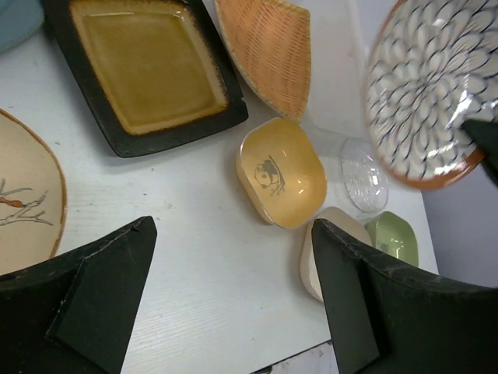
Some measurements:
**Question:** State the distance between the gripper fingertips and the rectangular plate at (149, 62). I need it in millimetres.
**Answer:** It measures 285 mm.

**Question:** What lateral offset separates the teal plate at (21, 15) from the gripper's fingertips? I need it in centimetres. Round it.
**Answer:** 20 cm left, roughly.

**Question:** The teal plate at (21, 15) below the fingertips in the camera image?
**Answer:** No.

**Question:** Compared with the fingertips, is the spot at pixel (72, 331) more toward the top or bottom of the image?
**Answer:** The spot at pixel (72, 331) is nearer the bottom of the image than the fingertips.

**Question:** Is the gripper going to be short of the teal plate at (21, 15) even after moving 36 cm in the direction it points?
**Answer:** No.

